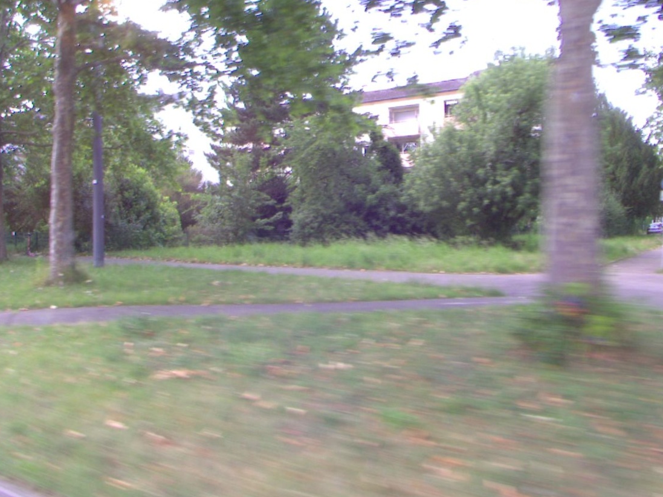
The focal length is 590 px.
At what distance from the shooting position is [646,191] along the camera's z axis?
44604 millimetres

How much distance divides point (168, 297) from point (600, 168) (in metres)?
8.13

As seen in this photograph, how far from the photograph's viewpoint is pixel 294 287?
13455 millimetres

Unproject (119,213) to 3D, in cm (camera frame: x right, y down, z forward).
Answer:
(-1048, -168, 2952)

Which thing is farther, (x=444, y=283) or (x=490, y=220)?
(x=490, y=220)

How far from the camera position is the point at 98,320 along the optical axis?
355 inches

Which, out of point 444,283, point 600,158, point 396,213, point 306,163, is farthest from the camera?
point 306,163

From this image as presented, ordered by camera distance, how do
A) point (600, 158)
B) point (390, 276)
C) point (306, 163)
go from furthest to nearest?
point (306, 163) > point (390, 276) > point (600, 158)

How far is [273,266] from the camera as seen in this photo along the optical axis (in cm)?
2122

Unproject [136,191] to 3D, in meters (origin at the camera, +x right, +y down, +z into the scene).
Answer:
(-10.94, -3.07, 33.50)

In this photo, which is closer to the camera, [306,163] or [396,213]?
[396,213]

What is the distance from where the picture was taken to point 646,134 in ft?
148

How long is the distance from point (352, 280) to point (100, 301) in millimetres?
6258

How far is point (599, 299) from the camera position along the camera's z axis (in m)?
5.64

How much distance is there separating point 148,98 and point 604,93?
1434cm

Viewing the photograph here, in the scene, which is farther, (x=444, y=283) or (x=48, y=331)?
(x=444, y=283)

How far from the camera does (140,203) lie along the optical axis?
110 ft

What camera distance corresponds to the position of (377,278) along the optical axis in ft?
49.4

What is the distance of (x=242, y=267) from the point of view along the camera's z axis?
18183 millimetres

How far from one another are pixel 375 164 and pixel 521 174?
23.3 ft

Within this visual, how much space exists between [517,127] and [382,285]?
12390 millimetres

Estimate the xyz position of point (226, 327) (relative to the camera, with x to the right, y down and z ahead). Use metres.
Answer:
(-1.29, 0.93, 7.39)

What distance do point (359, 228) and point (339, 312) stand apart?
1848 cm
